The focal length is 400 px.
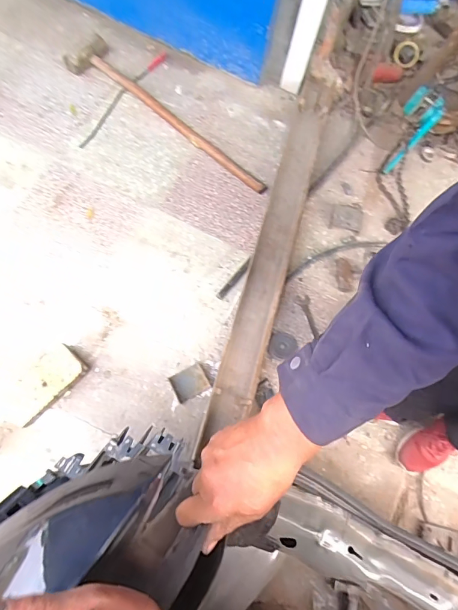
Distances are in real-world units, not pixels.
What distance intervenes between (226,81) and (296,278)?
0.89 m

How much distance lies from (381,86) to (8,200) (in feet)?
4.76

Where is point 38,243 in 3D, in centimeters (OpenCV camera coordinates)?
(-62.6, -20.3, 130.3)

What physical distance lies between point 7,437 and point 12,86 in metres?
1.29

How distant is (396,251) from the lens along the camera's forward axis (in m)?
0.31

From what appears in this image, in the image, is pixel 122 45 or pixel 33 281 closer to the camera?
pixel 33 281

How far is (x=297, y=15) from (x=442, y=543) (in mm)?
1719

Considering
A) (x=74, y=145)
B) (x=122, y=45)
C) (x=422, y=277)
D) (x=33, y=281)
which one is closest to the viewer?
(x=422, y=277)

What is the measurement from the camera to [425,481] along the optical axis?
1.15m

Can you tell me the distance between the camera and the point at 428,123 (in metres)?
1.40

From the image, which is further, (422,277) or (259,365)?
(259,365)

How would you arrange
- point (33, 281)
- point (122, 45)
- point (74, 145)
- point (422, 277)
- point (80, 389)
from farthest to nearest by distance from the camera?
point (122, 45) > point (74, 145) > point (33, 281) > point (80, 389) > point (422, 277)

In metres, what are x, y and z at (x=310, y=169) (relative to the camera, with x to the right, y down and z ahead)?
(0.288, -0.479, 1.398)

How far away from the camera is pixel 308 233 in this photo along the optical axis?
136.5cm

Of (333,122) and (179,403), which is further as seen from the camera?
(333,122)

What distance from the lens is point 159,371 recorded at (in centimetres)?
118.7

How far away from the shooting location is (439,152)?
1505 millimetres

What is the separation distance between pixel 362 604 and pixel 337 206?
1174 mm

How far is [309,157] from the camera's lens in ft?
4.63

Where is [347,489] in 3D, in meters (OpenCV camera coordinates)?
(0.338, 0.525, 1.127)

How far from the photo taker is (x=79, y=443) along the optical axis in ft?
3.69

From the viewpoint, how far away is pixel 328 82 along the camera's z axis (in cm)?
158.1

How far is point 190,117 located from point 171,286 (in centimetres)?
70.6
